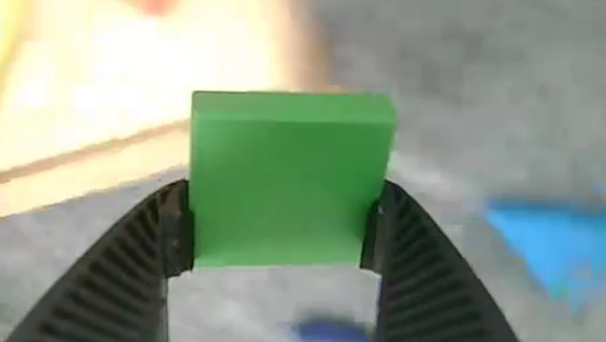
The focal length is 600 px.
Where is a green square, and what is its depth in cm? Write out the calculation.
Location: (290, 174)
Opposite edges: (190, 179), (383, 179)
Size in pixels = 383 - 190 = 193 px
True size ≈ 3.7 cm
Depth = focal length · true size / size in pixels = 600 · 3.7 / 193 = 11.5 cm
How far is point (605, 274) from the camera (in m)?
0.184
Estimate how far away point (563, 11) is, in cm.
16.0
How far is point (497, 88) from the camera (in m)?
0.167
